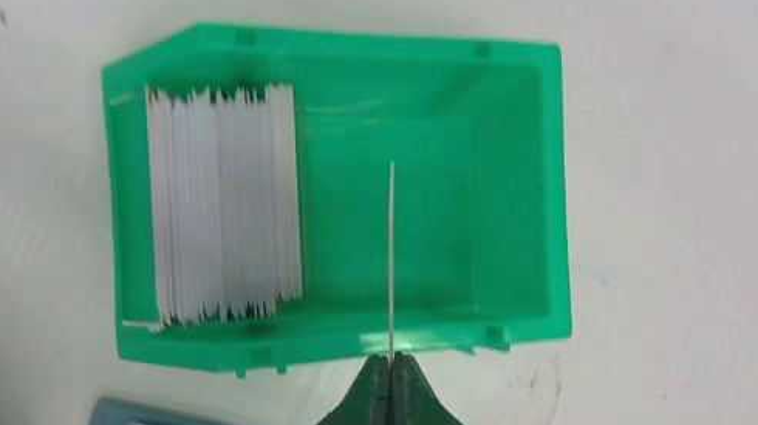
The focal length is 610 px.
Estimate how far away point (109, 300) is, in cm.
27.0
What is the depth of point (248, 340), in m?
0.211
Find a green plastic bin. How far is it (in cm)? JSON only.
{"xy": [464, 112], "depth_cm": 29.4}
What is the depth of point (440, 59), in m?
0.228
